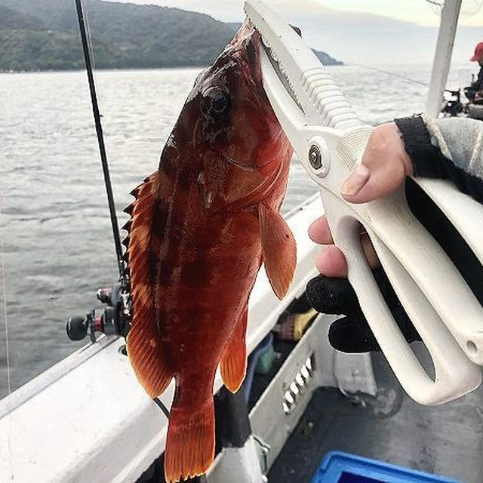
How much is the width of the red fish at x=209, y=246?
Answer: About 9.6 cm.
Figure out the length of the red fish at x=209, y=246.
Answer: About 26.9 cm.
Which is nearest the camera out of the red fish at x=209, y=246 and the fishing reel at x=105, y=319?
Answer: The red fish.
